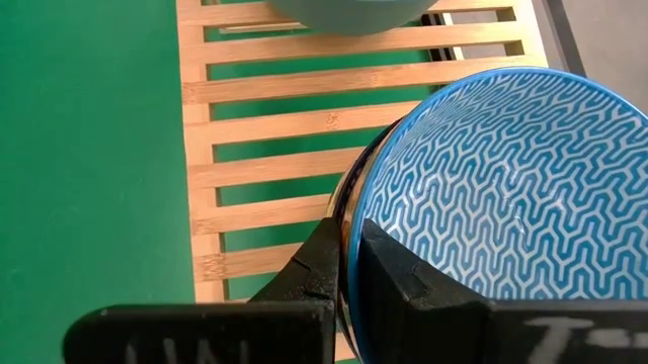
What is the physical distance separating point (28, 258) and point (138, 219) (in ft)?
0.360

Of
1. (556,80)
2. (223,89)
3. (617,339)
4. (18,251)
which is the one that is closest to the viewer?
(617,339)

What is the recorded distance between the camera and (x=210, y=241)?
0.195 m

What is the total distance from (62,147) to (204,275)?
287 millimetres

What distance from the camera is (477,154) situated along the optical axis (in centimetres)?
14.0

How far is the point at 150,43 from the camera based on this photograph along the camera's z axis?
39.1cm

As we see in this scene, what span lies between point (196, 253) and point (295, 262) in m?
0.138

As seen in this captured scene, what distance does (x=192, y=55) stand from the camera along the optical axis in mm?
215

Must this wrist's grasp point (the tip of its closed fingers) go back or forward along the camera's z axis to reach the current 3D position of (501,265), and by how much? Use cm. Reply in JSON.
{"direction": "forward", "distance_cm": 3.3}

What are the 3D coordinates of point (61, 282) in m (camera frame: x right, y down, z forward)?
(-0.264, 0.100, 0.333)

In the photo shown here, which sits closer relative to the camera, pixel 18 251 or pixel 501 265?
pixel 501 265

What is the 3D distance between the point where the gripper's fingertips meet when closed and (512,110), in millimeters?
82

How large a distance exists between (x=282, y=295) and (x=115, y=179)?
368 mm

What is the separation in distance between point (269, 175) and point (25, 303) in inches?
12.36

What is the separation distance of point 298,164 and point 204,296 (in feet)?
0.311

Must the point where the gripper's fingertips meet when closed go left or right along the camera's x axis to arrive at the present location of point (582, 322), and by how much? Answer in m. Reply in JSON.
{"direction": "right", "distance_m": 0.018}

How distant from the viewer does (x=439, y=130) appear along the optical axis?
0.132 meters

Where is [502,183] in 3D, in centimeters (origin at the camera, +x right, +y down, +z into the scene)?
(7.8, 0.0, 14.3)

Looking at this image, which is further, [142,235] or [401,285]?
[142,235]

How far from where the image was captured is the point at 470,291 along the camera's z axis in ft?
0.210

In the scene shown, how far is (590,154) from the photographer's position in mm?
133

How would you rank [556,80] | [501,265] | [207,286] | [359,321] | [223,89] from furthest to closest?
[223,89] > [207,286] > [501,265] > [556,80] > [359,321]

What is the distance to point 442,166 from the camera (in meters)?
0.139

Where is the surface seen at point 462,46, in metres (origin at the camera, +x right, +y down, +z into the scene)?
(0.100, -0.099, 0.237)

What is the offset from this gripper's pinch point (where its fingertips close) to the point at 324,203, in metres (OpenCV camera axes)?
(-0.009, -0.006, 0.094)

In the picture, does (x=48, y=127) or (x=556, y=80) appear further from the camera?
(x=48, y=127)

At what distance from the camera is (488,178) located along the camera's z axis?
5.63 inches
